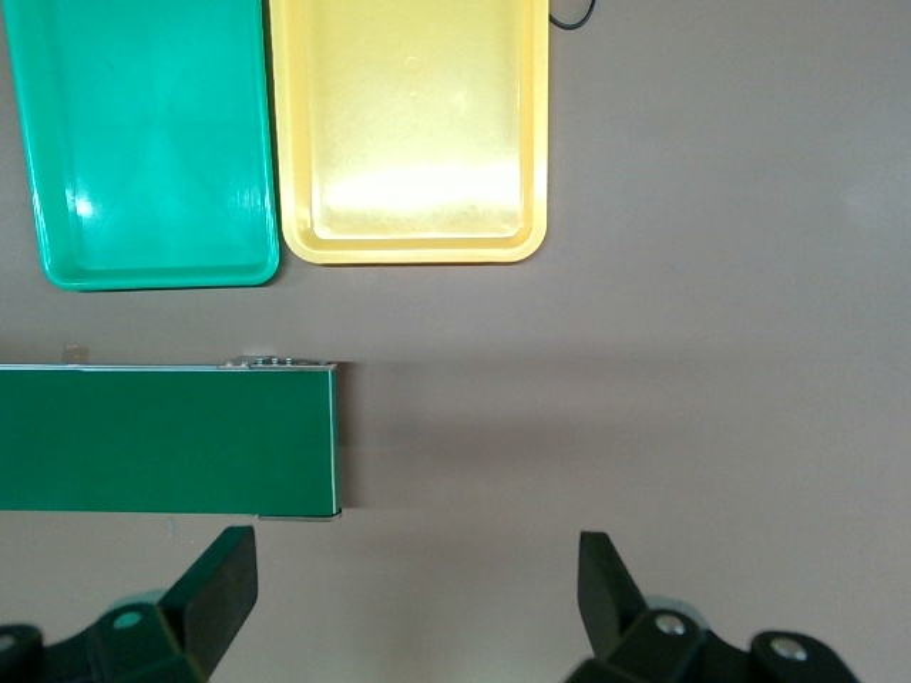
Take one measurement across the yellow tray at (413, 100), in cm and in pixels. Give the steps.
Physical size ≈ 26.3 cm
Edge pixels: (276, 131), (545, 131)
Apparent size = 545 − 276 = 269 px
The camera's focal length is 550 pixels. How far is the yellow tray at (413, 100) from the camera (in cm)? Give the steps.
Distance from the camera = focal length × physical size ÷ apparent size = 550 × 26.3 ÷ 269 = 53.8 cm
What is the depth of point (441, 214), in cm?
57.1
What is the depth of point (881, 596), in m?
0.617
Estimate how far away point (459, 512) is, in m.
0.620
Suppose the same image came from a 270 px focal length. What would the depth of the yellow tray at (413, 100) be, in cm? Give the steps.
Distance from the camera = focal length × physical size ÷ apparent size = 270 × 26.3 ÷ 269 = 26.4 cm
